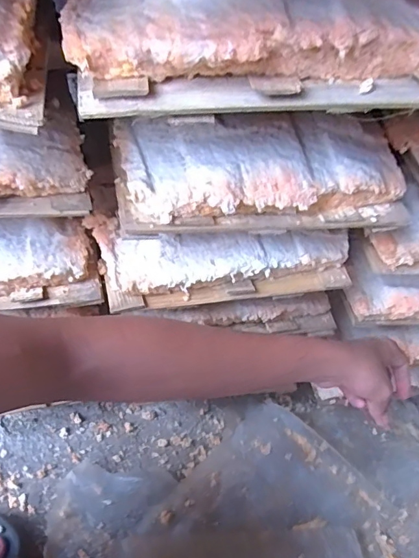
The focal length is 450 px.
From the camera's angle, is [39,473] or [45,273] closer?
[45,273]

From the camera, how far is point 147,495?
21.40 inches

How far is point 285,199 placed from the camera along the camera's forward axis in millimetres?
344

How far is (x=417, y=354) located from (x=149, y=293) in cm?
35.9

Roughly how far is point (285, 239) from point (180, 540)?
38.5 centimetres

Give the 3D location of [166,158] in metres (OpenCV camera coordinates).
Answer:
(-0.033, -0.084, 0.357)

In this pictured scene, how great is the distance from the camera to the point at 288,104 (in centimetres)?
28.6

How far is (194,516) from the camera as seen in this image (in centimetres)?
52.7

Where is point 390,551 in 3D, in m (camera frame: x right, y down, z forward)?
(0.235, 0.351, 0.526)

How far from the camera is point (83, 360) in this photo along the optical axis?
0.266 m

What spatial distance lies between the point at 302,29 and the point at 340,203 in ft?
0.441

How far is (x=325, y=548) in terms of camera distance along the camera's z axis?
19.88 inches

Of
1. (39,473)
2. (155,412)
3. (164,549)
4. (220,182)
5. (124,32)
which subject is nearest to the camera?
(124,32)

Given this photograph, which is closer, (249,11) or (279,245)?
(249,11)

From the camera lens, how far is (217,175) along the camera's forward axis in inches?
13.19

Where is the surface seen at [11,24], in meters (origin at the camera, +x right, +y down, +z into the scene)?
(-0.106, -0.129, 0.267)

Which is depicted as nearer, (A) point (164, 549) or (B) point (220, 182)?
(B) point (220, 182)

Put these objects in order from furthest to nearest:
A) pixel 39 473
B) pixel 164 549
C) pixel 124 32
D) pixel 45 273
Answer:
pixel 39 473, pixel 164 549, pixel 45 273, pixel 124 32

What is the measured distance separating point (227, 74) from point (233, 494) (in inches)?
18.39

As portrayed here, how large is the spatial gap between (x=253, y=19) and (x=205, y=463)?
0.479m

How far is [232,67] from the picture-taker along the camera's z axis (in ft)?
0.937

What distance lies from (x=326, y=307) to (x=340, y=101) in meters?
0.242

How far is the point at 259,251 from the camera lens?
0.403 metres
